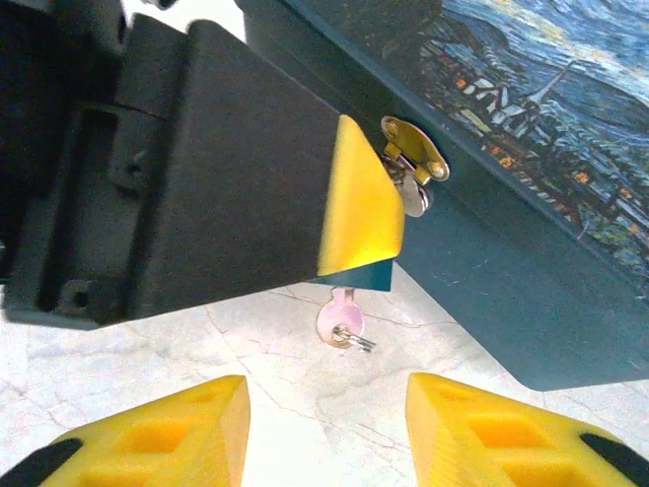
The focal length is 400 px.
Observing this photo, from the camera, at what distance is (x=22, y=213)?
6.8 cm

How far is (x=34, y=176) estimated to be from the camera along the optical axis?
2.48 inches

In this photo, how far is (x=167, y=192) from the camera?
0.071 meters

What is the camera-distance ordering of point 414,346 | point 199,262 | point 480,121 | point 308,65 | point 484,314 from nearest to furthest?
point 199,262, point 480,121, point 308,65, point 484,314, point 414,346

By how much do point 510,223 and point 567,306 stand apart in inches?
1.18

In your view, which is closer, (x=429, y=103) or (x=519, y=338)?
(x=429, y=103)

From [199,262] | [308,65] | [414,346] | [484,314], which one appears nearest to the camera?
[199,262]

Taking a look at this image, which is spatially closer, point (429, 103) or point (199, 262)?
point (199, 262)

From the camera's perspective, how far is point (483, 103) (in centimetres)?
10.1

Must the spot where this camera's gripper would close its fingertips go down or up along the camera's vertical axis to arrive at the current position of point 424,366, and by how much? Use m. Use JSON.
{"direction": "down", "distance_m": 0.020}

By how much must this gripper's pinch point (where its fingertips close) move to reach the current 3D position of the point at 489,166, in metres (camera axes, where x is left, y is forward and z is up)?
(-0.039, 0.003, 0.054)

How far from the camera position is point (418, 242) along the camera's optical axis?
0.149m

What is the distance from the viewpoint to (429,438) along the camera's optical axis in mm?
74

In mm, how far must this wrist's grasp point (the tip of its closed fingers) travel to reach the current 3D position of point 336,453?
103

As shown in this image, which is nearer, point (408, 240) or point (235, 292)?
point (235, 292)

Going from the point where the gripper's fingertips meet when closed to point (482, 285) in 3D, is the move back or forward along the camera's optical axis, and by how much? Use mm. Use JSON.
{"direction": "forward", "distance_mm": 43}

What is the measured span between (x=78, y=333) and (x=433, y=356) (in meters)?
0.179

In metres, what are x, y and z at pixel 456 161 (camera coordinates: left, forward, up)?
(-0.035, 0.102, 0.021)

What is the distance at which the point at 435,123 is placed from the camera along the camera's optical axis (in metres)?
0.100

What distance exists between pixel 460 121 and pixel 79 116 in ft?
0.274

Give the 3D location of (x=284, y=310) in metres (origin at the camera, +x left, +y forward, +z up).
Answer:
(0.017, 0.195, -0.032)

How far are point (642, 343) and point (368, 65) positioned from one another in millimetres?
98

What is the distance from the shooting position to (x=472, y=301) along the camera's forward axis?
14.9 cm

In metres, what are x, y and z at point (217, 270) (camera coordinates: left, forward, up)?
(0.018, 0.072, -0.005)

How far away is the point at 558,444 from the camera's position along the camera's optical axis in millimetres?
61

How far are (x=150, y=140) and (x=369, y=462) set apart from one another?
6.38 inches

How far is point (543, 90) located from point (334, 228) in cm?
7.1
